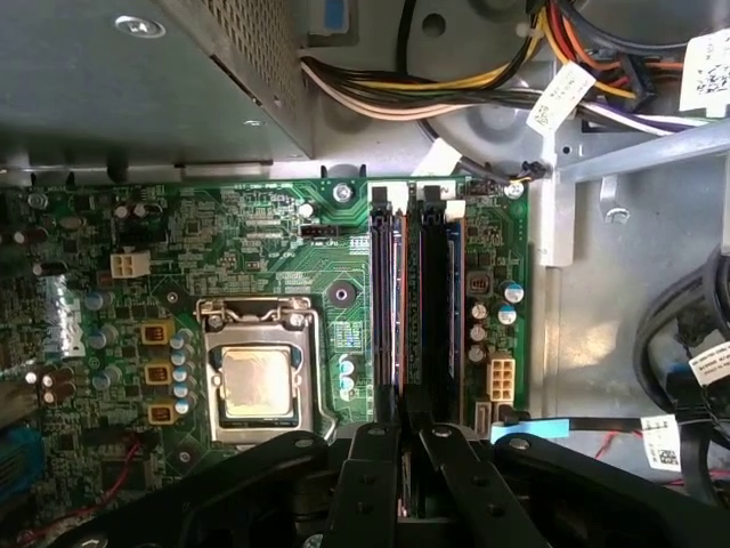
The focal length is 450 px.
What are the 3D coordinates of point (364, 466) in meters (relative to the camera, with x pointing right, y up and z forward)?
(0.000, -0.040, 0.097)

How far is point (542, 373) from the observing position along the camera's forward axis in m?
0.212

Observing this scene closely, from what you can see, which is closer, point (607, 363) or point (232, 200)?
point (232, 200)

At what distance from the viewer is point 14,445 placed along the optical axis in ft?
0.646

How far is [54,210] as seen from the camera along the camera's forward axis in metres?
0.194

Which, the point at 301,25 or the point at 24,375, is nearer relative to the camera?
the point at 301,25

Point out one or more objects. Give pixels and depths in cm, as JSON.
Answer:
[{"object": "bare metal processor", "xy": [257, 381], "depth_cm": 19.8}, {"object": "green motherboard", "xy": [264, 264], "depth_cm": 19.5}]

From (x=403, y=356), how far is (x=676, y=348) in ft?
0.455

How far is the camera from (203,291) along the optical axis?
197mm

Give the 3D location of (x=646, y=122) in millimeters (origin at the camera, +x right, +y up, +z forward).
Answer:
(106, 59, 168)

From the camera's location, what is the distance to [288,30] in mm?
144

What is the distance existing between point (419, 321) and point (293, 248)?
0.202ft

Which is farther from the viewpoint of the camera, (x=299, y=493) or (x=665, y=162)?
(x=665, y=162)

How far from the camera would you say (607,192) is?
0.649 feet

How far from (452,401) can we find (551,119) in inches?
4.51

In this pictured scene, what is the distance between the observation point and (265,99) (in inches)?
4.42

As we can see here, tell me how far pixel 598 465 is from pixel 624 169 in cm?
9.4

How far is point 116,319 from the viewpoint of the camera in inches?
7.87
